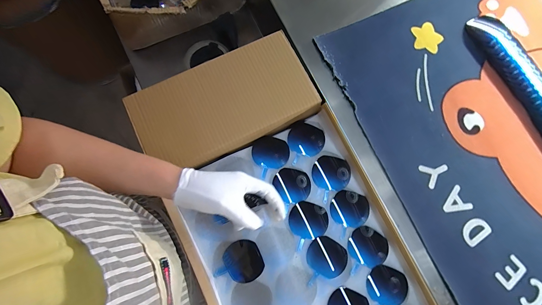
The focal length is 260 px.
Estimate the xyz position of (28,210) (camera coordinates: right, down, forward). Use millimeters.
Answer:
(-163, 39, 175)

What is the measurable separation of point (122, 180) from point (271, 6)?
538mm

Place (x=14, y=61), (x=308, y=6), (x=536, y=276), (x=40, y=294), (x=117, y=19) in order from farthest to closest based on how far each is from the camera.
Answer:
(x=14, y=61)
(x=308, y=6)
(x=117, y=19)
(x=536, y=276)
(x=40, y=294)

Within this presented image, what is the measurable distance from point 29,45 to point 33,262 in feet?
4.904

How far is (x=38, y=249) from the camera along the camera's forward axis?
6.48 inches

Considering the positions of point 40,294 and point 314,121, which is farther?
point 314,121

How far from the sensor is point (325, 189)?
1.432ft

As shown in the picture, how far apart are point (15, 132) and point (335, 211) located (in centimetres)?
40.5

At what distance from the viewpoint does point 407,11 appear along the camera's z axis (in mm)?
461

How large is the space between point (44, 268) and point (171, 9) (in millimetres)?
451

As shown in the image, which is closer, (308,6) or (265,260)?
(265,260)

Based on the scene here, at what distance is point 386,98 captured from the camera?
0.440 meters

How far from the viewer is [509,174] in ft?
1.340

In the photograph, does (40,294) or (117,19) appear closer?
(40,294)

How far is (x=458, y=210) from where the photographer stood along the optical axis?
400 mm

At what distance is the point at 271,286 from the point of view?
40.8 cm

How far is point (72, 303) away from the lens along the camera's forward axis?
17.9 centimetres

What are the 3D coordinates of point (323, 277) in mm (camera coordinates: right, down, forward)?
(82, 196, 411)

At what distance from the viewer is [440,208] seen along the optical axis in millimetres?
401

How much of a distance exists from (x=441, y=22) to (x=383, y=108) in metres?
0.198

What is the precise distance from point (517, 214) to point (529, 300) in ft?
0.398

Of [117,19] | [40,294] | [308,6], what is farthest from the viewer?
[308,6]

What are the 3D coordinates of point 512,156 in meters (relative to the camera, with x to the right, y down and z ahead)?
(0.381, 0.006, 0.412)
